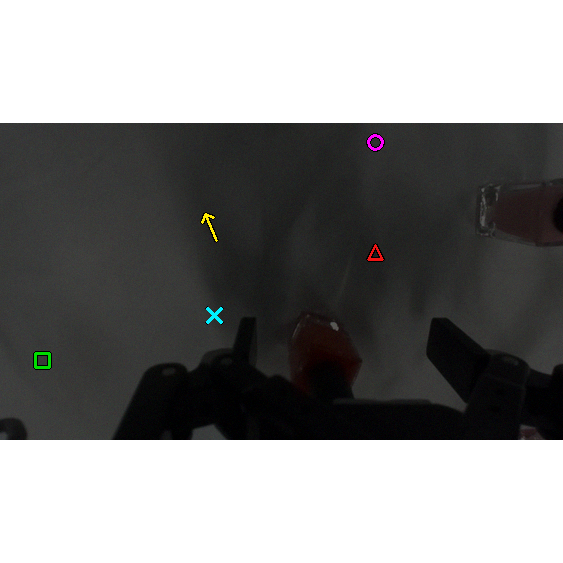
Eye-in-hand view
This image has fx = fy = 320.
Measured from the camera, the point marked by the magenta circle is 0.160m away.
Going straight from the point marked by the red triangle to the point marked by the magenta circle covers 0.055m.
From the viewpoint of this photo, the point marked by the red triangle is 0.176m away.
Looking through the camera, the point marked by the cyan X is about 0.184m away.
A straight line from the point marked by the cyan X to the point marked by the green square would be 0.105m long.
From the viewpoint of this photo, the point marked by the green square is 0.189m away.
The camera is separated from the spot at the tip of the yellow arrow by 0.168m.
